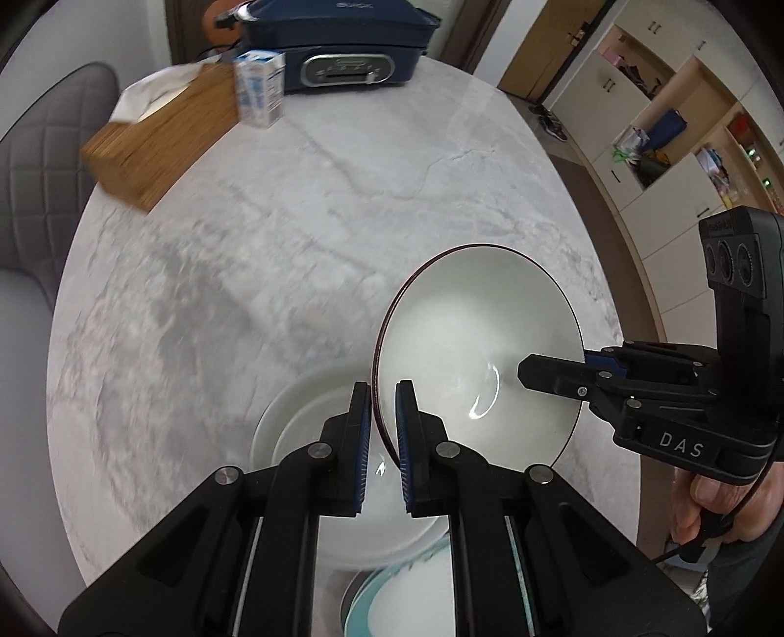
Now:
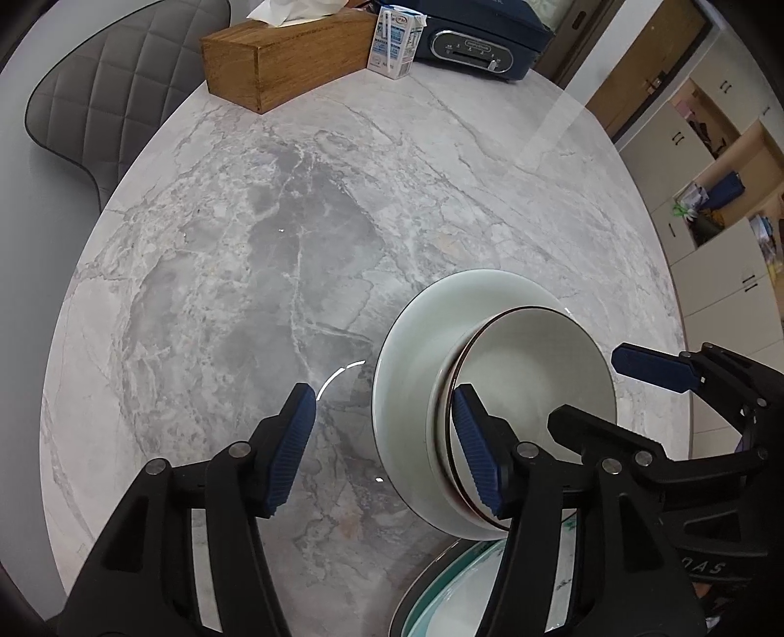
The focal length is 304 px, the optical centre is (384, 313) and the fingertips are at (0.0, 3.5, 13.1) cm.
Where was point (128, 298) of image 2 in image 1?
[92, 416]
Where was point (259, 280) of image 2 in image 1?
[175, 389]
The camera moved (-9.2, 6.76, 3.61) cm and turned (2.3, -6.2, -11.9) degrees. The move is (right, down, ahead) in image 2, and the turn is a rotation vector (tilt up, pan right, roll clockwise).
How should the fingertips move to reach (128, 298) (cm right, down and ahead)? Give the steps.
Match in image 1: (92, 416)
Lens distortion: too large to triangulate
Estimated depth ≈ 19.0 cm
Right of the camera ≈ -21.8 cm
Down from the camera ≈ -1.3 cm
From the fingertips = (right, down, depth) - fingertips = (-21.8, -1.3, 19.0) - (0.0, 3.5, 13.1) = (-21.8, -4.8, 5.9) cm
Would closing now pinch that exact spot? no
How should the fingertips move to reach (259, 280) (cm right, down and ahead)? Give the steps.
Match in image 1: (175, 389)
Lens distortion: too large to triangulate
Estimated depth ≈ 22.0 cm
Right of the camera ≈ -9.6 cm
Down from the camera ≈ -2.6 cm
From the fingertips = (right, down, depth) - fingertips = (-9.6, -2.6, 22.0) - (0.0, 3.5, 13.1) = (-9.6, -6.1, 8.9) cm
Would closing now pinch that exact spot? no
